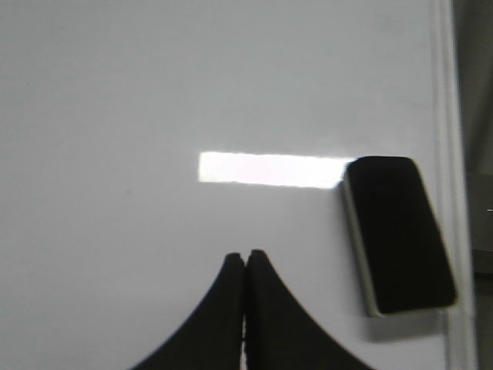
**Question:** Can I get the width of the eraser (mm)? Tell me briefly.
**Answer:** About 60 mm, judging by the image.

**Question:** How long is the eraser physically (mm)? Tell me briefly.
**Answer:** close to 110 mm

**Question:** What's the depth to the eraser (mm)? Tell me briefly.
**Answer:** 261 mm from the camera.

